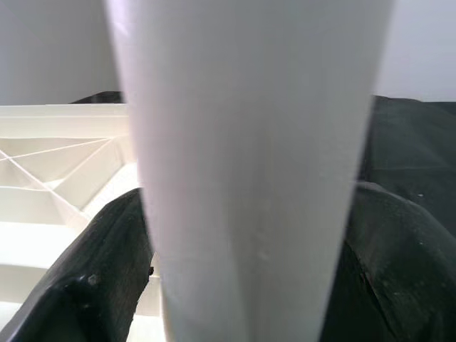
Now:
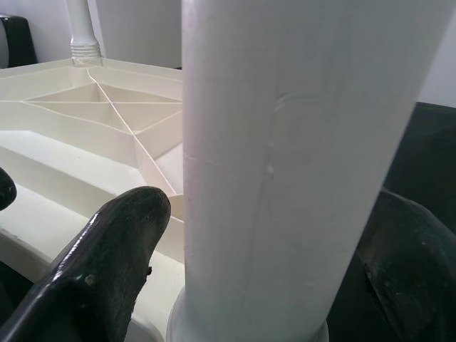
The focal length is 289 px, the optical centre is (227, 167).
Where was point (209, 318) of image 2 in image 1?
out of view
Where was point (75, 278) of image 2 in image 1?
on the gripper
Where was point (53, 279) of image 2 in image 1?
on the gripper
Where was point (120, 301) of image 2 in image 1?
on the gripper
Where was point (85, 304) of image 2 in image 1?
on the gripper
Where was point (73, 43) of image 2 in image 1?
out of view
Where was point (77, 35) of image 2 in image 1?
out of view
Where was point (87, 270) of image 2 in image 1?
on the gripper
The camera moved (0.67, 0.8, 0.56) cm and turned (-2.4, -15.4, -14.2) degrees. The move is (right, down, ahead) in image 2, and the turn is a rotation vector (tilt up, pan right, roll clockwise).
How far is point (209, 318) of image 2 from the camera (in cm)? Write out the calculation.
In image 1: out of view, so can't triangulate
Depth: about 7.2 cm
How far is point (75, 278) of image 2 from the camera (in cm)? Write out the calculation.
In image 1: it moves with the camera, so can't triangulate
Depth: about 5.5 cm
